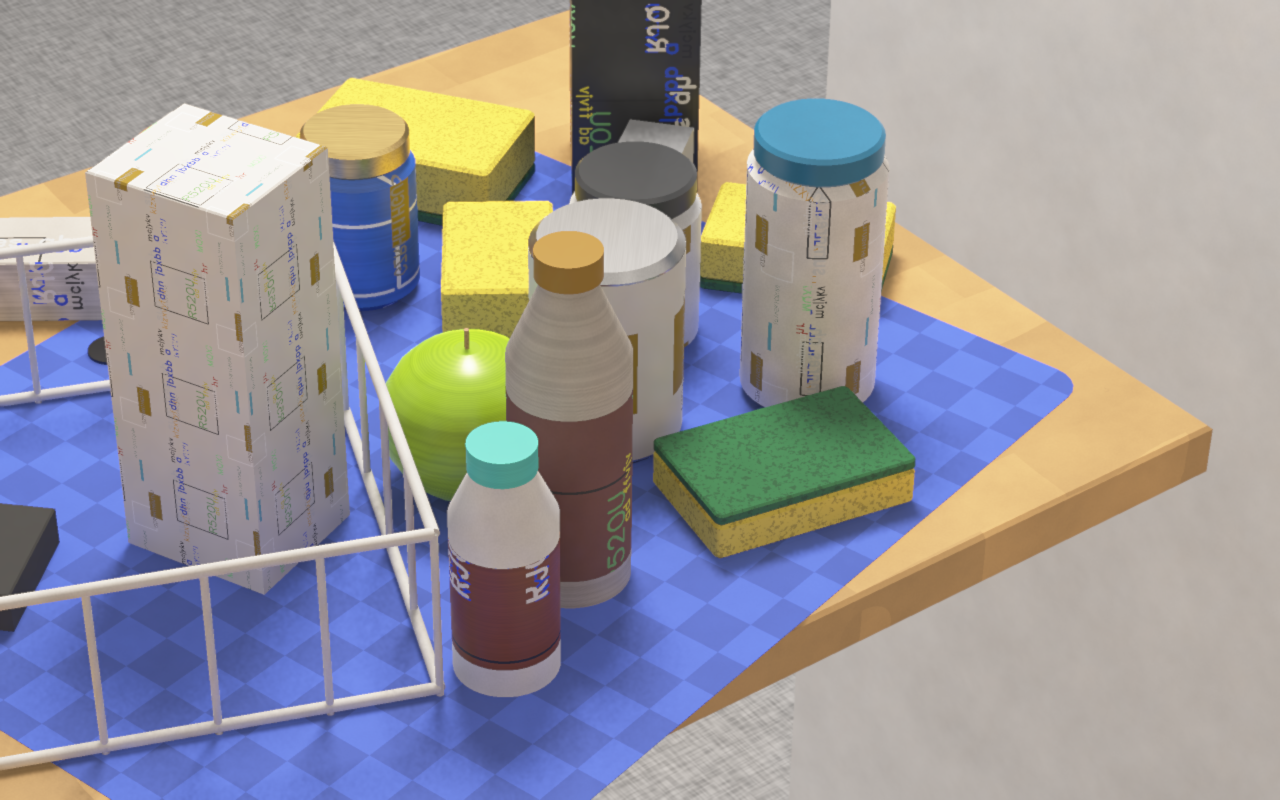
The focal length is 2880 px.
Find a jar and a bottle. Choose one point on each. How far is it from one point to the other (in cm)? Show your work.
Jar: pixel (813, 251), depth ≈ 135.1 cm
Bottle: pixel (504, 566), depth ≈ 120.1 cm
Difference across the image ≈ 19.6 cm
Depth difference = 135.1 − 120.1 = 15.0 cm
Total distance = √(difference across the image² + depth difference²) = √(19.6² + 15.0²) = 24.7 cm
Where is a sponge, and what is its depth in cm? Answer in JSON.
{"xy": [487, 263], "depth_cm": 145.2}
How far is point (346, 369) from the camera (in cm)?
139.3
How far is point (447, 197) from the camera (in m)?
1.546
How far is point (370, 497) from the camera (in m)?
1.350
